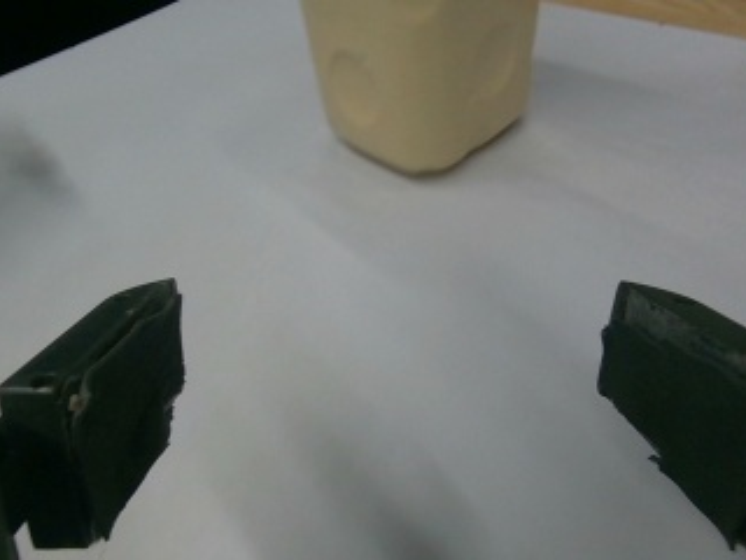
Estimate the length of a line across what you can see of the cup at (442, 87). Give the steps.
Physical size ≈ 9.5 cm
Endpoints: (320, 87), (528, 87)
Size in pixels = 528 - 320 = 208 px
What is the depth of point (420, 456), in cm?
15.1
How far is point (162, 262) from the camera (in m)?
0.23
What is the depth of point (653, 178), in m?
0.21
